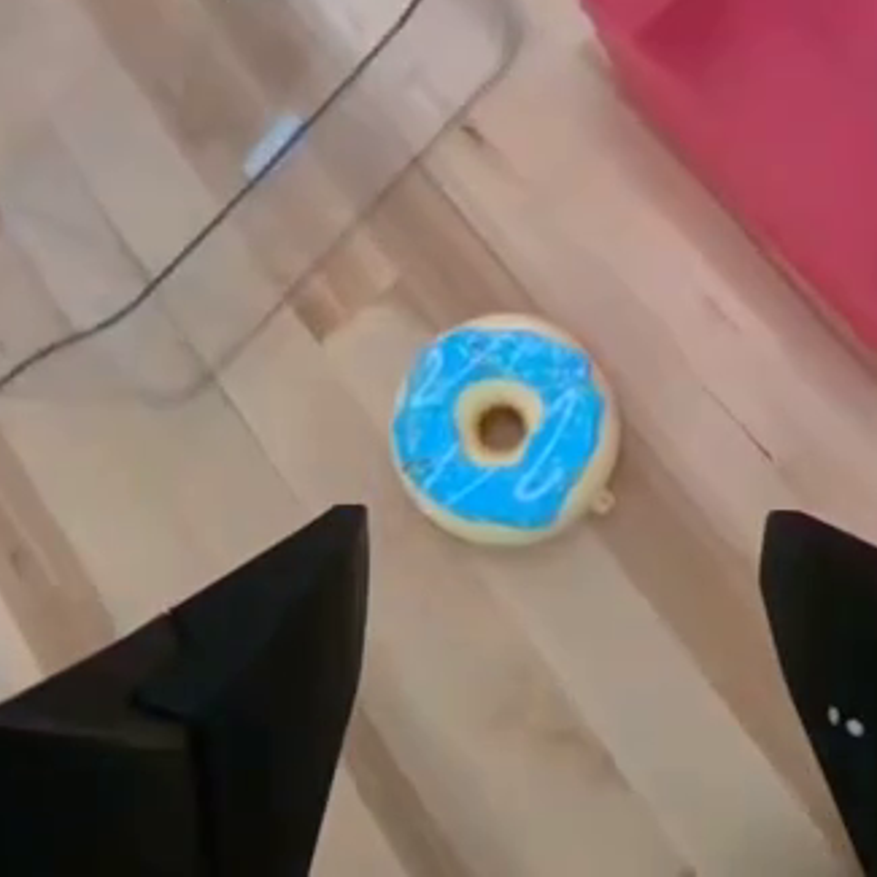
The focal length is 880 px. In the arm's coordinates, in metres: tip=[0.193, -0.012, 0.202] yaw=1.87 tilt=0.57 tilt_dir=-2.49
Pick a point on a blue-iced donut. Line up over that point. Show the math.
Blue-iced donut: at (505, 427)
Going straight down, the gripper lands at: (647, 548)
Offset right in the image ≈ -0.047 m
Offset up in the image ≈ 0.043 m
Image right, in the arm's axes = (cos(yaw), sin(yaw)) = (cos(1.87), sin(1.87)) = (-0.295, 0.956)
Image up, in the arm's axes = (-sin(yaw), cos(yaw)) = (-0.956, -0.295)
Move = offset right × image right + offset up × image up = -0.047 × (-0.295, 0.956) + 0.043 × (-0.956, -0.295) = (-0.027, -0.058) m
New position = tip + move = (0.193, -0.012) + (-0.027, -0.058) = (0.166, -0.070) m
Distance to move = √((-0.027)² + (-0.058)²) = 0.064 m
Lined up already (within 0.02 m)? 0.064 ≥ 0.02, so no
